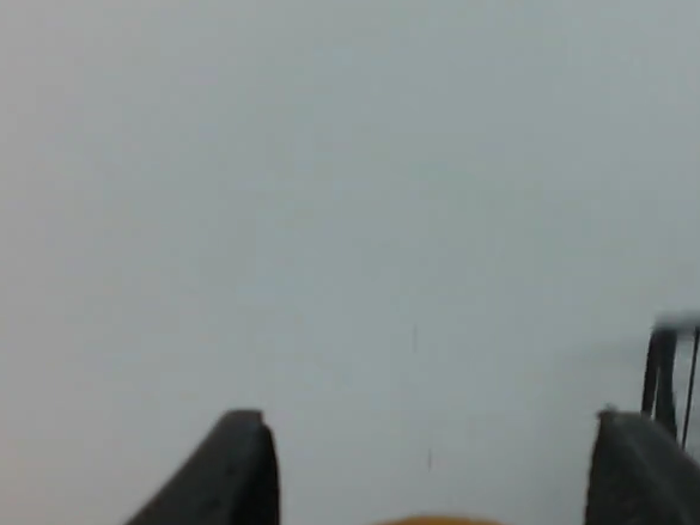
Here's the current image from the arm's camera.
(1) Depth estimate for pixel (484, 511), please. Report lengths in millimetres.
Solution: About 382 mm
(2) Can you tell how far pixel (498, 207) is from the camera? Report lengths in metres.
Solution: About 0.321 m
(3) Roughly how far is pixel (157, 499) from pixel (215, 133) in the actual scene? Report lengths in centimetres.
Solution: About 22.6 cm
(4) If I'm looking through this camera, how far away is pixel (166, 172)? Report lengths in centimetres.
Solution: About 32.1 cm
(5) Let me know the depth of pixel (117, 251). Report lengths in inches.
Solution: About 13.2 in
